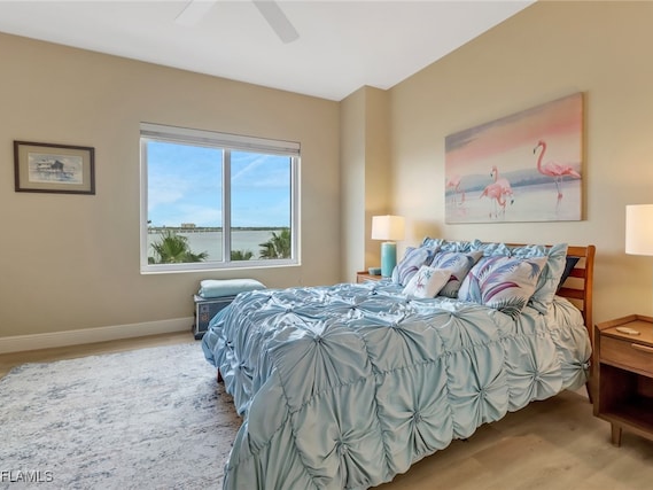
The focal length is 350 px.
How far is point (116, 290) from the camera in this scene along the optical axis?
3677mm

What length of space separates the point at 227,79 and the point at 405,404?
155 inches

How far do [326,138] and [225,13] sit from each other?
2.02 metres

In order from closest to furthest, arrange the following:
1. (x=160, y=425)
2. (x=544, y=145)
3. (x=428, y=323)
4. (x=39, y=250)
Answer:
(x=428, y=323) < (x=160, y=425) < (x=544, y=145) < (x=39, y=250)

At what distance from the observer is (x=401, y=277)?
2.86m

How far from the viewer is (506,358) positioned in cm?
180

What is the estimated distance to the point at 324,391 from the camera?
1376 mm

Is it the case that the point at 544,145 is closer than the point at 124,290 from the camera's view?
Yes

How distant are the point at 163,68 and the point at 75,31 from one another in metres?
0.77

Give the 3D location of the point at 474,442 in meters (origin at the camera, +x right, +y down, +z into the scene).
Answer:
(0.78, 1.03, 1.81)

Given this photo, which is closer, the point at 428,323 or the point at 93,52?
the point at 428,323

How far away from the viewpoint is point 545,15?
2.50m

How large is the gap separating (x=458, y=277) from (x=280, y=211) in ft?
8.98

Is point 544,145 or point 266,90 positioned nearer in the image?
point 544,145

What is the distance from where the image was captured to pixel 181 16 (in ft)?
8.17

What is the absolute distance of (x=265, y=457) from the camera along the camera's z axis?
127 centimetres

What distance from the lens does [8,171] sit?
129 inches

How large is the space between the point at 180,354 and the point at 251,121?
2677mm

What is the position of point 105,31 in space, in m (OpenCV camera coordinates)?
(-1.93, -1.86, 3.16)

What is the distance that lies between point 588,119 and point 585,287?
3.67 feet

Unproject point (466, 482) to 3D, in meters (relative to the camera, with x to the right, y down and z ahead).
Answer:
(0.62, 1.05, 1.52)

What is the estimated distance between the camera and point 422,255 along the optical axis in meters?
2.85

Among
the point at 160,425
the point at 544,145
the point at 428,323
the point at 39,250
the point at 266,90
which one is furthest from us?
the point at 266,90
